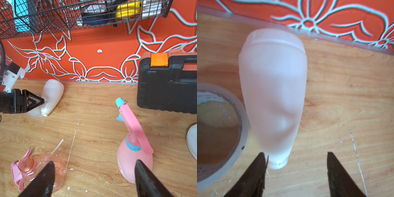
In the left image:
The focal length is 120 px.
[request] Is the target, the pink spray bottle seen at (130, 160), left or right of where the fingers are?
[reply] Right.
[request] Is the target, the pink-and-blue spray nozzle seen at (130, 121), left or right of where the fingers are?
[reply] Right.
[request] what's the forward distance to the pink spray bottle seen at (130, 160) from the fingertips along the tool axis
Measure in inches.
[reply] 3.7 inches.
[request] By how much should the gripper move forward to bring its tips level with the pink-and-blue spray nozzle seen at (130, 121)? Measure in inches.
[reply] 3.4 inches.
